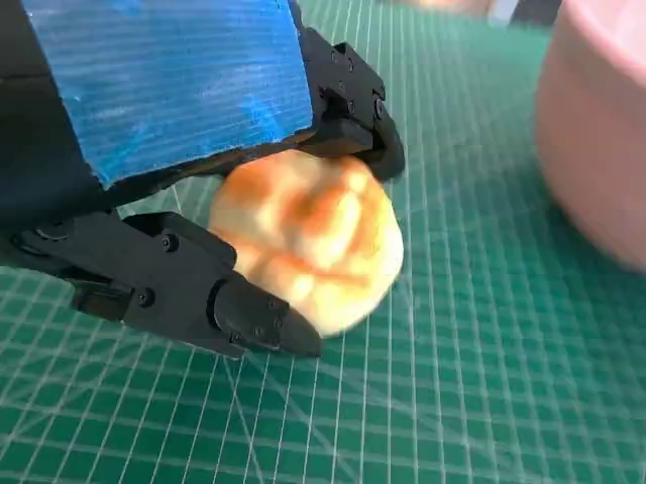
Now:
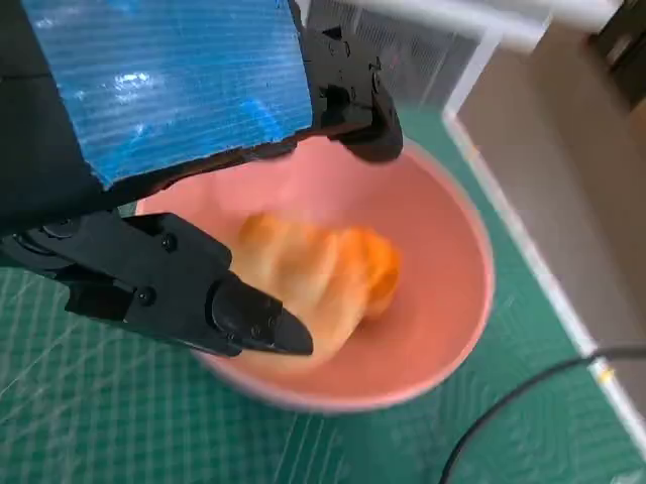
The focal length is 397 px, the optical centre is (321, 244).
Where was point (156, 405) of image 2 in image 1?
[494, 280]
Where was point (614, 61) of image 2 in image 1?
out of view
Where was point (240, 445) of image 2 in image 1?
[602, 351]
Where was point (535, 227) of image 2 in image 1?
out of view
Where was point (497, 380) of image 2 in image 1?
out of view
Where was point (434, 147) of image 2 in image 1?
out of view
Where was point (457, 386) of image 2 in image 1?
out of view
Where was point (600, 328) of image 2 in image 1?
out of view
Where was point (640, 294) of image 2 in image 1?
out of view
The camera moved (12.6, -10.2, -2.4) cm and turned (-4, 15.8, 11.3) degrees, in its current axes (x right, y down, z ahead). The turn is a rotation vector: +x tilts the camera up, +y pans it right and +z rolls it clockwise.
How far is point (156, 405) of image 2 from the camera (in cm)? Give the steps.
In image 1: (494, 280)
Lens distortion: small
Corrected for the turn = (494, 280) rotated by (4, -15.8, -11.3) degrees = (376, 229)
Disparity in x = 376 − 156 = 220 px
Pixels from centre = 376 − 321 = 55 px
Depth = (focal length × move right − pixels from centre × move ahead) ÷ disparity = (397 × 12.6 − 55 × (-2.4)) ÷ 220 = (5002.2 − (-132)) ÷ 220 = 5134.2 ÷ 220 = 23.3 cm
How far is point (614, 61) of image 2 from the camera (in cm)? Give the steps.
In image 1: out of view, so can't triangulate
Depth ≈ 234.3 cm
